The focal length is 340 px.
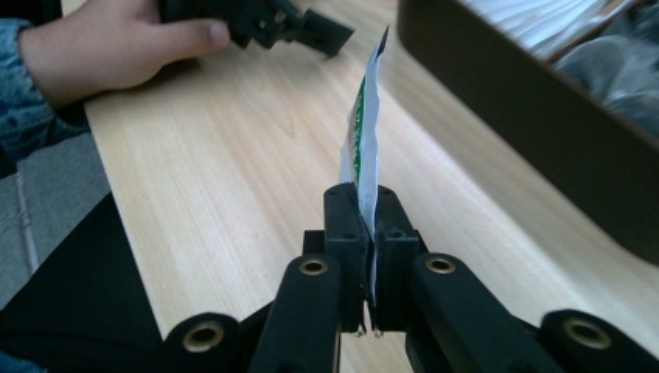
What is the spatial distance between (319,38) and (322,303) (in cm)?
21.0

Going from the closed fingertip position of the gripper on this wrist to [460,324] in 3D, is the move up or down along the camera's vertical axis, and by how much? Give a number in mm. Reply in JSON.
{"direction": "down", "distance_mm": 16}

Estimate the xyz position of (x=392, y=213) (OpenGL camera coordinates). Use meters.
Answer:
(0.017, -0.007, -0.089)

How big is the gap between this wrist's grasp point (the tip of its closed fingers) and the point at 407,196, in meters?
0.098

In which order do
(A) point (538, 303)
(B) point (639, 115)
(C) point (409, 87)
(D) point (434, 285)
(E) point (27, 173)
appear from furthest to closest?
1. (E) point (27, 173)
2. (C) point (409, 87)
3. (A) point (538, 303)
4. (B) point (639, 115)
5. (D) point (434, 285)

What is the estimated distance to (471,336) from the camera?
5.3 centimetres

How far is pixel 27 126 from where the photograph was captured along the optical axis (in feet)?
0.782

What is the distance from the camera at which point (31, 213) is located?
1.010 meters

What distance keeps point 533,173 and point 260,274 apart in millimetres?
170

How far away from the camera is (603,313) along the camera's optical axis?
165 mm

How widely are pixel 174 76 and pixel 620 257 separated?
313 millimetres

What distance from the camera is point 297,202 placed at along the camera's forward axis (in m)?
0.209

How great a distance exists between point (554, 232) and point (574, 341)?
0.154 meters

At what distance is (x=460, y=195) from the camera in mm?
198

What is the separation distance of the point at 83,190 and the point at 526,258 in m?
1.192

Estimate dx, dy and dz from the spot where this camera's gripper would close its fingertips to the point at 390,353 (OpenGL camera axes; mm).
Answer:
(22, -77, -55)

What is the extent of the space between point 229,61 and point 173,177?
4.09 inches

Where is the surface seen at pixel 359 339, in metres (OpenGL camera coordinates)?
(0.016, -0.078, -0.172)

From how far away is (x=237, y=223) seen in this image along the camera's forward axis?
0.208m

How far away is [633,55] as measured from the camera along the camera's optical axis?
161mm

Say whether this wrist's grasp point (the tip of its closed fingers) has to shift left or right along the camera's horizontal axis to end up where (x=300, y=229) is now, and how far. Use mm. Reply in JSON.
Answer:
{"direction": "left", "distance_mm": 26}

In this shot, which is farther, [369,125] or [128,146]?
[128,146]

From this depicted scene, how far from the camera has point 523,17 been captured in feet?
0.578

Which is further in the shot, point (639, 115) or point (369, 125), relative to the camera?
point (639, 115)

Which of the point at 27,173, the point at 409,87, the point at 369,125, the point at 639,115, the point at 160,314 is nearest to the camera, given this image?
the point at 369,125

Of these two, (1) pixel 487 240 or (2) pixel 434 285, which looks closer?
(2) pixel 434 285

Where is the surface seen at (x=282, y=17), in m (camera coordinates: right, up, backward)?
(-0.029, 0.104, -0.208)
